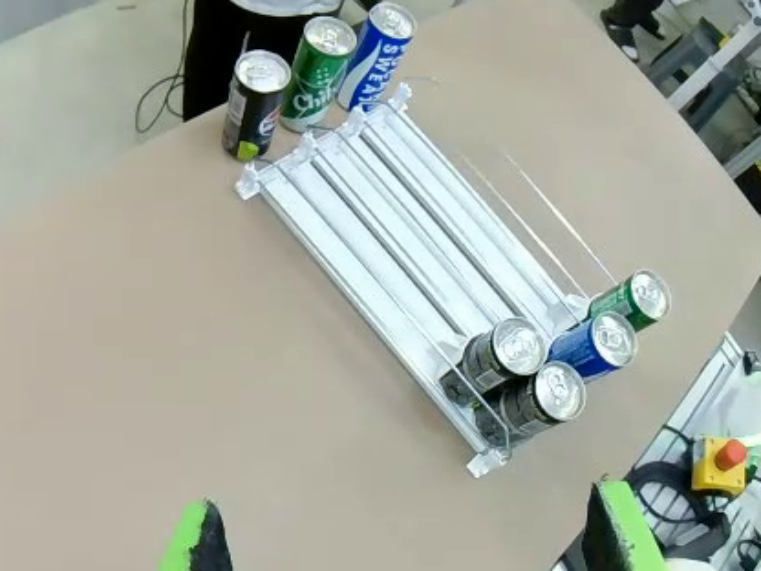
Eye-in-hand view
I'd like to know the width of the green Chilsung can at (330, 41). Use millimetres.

Roughly 54 millimetres.

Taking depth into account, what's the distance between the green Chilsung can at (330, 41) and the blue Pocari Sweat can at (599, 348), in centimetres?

roughly 38.0 centimetres

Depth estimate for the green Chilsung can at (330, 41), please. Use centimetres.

Roughly 59.7 centimetres from the viewpoint.

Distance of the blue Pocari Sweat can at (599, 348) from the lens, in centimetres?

55.6 centimetres or so.

